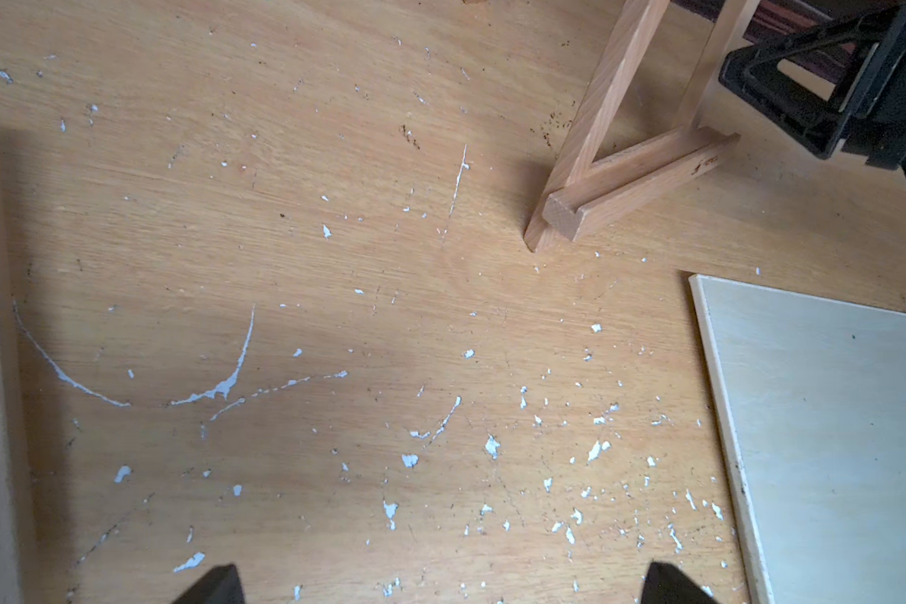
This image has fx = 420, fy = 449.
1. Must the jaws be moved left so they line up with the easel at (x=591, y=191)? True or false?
False
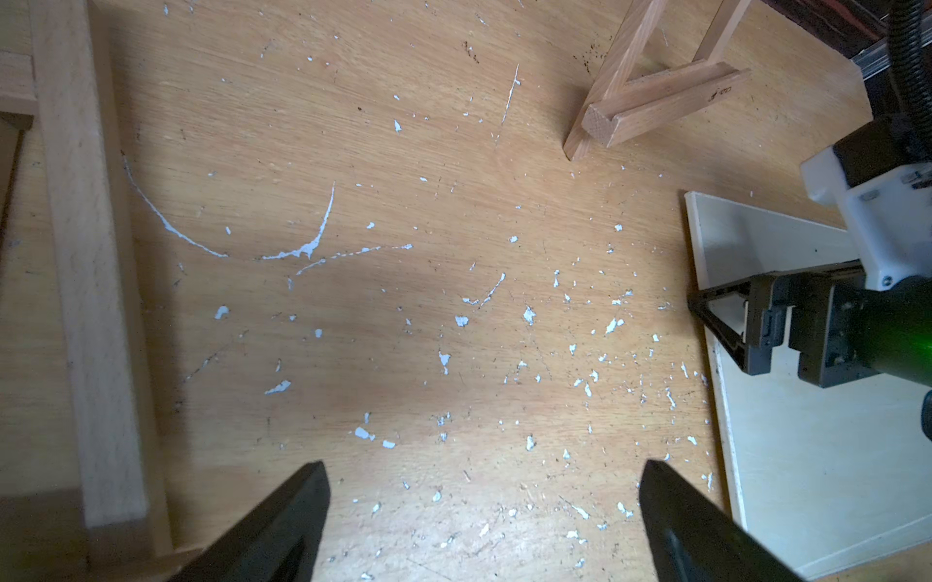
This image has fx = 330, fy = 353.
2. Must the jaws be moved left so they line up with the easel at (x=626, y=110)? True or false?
False
